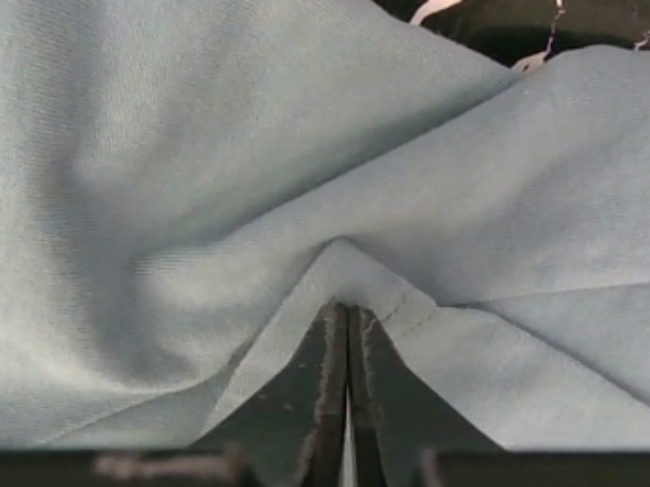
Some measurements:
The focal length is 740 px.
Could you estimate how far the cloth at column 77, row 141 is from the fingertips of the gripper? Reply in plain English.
roughly 6.2 cm
